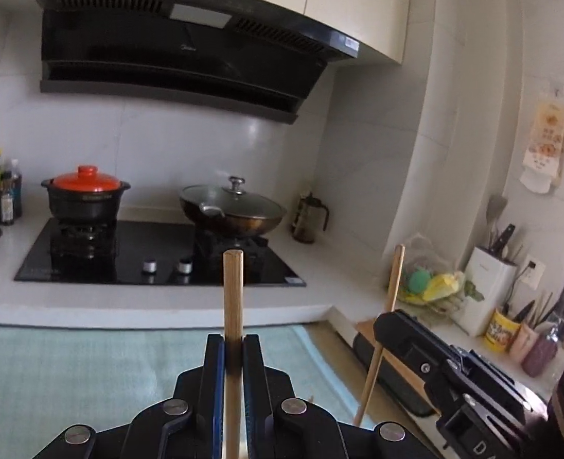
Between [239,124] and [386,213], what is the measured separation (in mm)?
612

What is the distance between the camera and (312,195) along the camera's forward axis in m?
1.260

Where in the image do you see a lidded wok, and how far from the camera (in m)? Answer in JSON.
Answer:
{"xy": [233, 211], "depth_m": 0.811}

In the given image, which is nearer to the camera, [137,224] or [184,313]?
[184,313]

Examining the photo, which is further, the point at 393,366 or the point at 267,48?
the point at 267,48

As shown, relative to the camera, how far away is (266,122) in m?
1.180

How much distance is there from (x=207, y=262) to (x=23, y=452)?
665mm

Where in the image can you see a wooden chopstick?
(233, 293)

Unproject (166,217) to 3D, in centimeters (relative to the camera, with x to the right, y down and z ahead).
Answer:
(-41.4, -5.0, 110.1)

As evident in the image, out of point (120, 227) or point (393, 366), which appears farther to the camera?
point (120, 227)

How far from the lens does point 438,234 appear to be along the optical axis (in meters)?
0.984

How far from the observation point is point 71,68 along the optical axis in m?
0.715

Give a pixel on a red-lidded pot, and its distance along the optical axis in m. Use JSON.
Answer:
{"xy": [86, 196], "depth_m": 0.665}

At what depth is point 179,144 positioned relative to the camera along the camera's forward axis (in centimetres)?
106.3

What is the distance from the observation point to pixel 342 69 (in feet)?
3.887

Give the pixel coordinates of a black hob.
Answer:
(156, 257)

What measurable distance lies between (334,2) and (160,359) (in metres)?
1.004

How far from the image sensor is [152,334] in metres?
0.592

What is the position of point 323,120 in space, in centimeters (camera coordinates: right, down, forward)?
(18.4, -45.8, 128.1)

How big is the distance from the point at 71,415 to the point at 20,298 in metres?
0.290

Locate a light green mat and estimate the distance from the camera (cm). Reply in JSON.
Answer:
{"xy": [53, 386], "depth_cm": 37.9}

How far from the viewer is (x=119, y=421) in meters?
0.376
